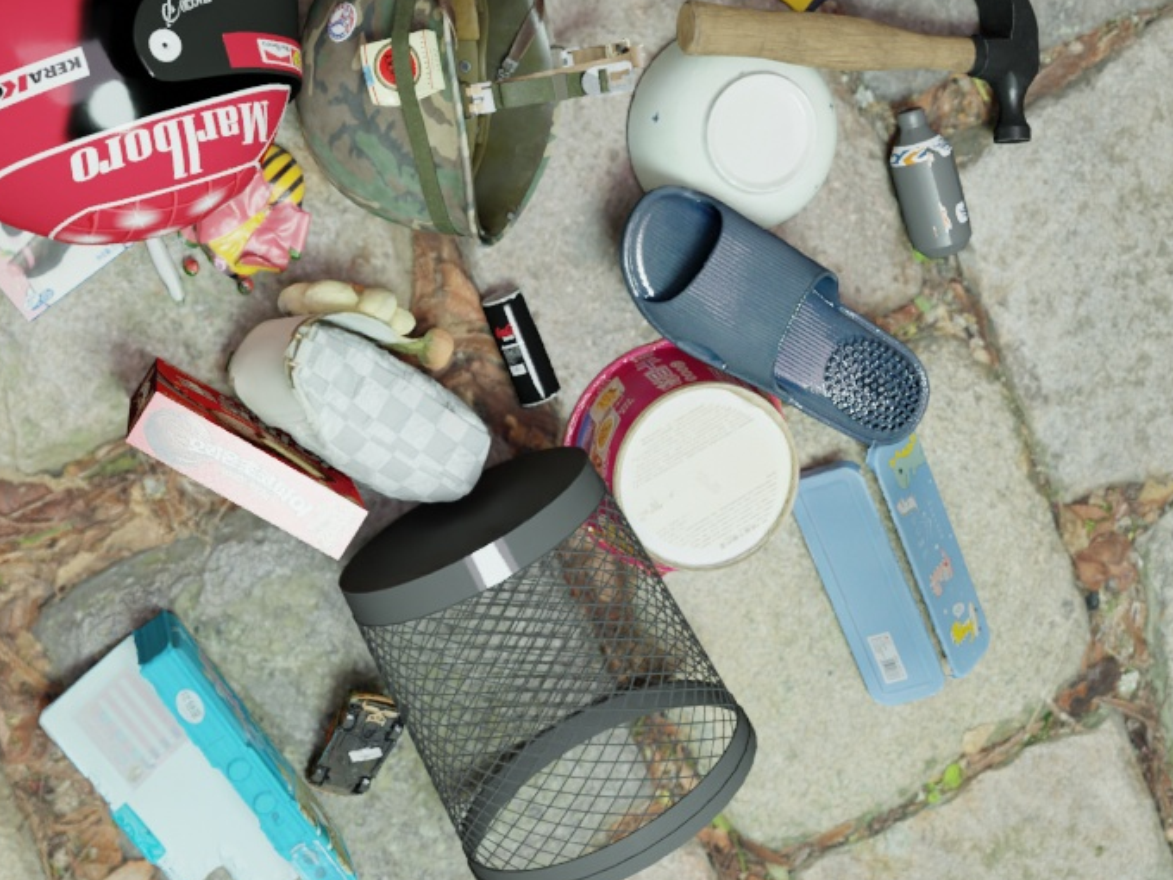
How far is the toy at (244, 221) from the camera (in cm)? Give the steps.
Edge pixels: (202, 256), (297, 161)
Actual size ≈ 9.0 cm
Size in pixels = √((297 - 202)² + (256 - 161)²) = 134 px
Focal length ≈ 1580 px
Depth = focal length · actual size / size in pixels = 1580 · 9.0 / 134 = 106.1 cm
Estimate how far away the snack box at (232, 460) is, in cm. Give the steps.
Edge pixels: (134, 395), (362, 525)
Actual size ≈ 17.3 cm
Size in pixels = √((362 - 134)² + (525 - 395)²) = 262 px
Depth = focal length · actual size / size in pixels = 1580 · 17.3 / 262 = 104.3 cm
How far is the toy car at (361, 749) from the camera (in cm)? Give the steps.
Edge pixels: (385, 695), (332, 793)
Actual size ≈ 8.0 cm
Size in pixels = √((385 - 332)² + (793 - 695)²) = 111 px
Depth = focal length · actual size / size in pixels = 1580 · 8.0 / 111 = 113.9 cm
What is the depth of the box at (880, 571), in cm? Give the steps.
Edge pixels: (835, 462), (925, 698)
Actual size ≈ 19.4 cm
Size in pixels = √((925 - 835)² + (698 - 462)²) = 253 px
Depth = focal length · actual size / size in pixels = 1580 · 19.4 / 253 = 121.2 cm
